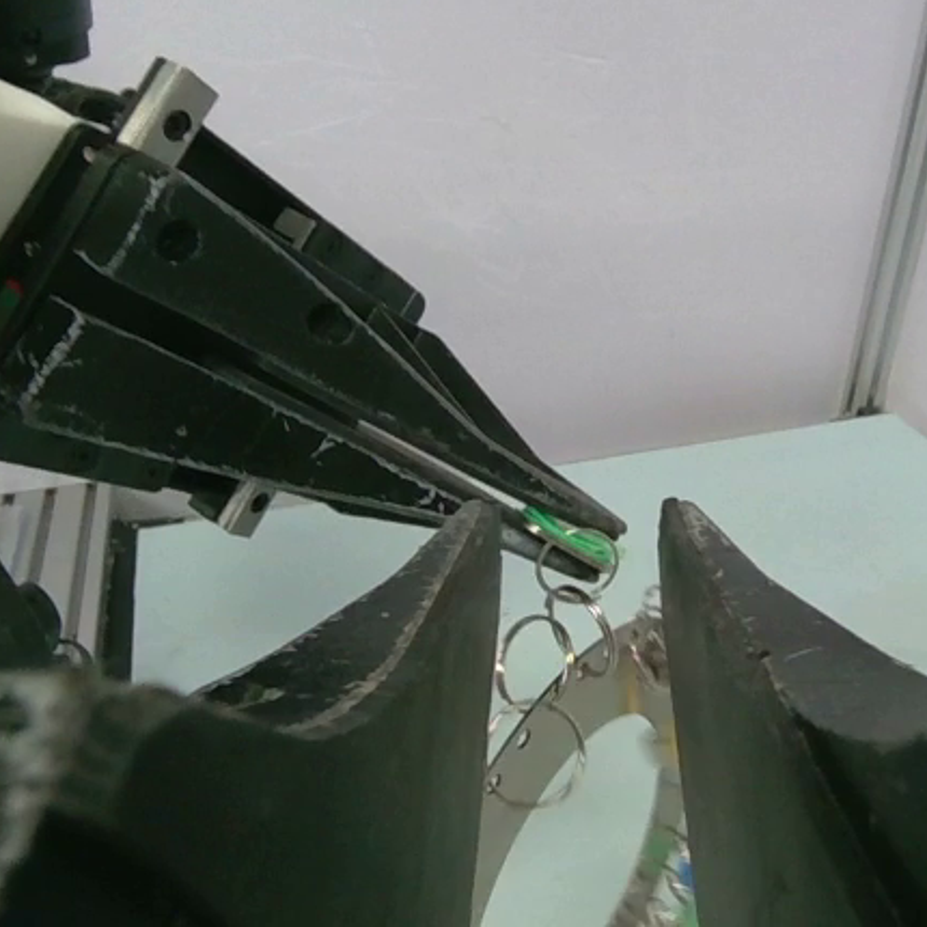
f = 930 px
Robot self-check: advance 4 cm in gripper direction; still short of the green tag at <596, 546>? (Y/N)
N

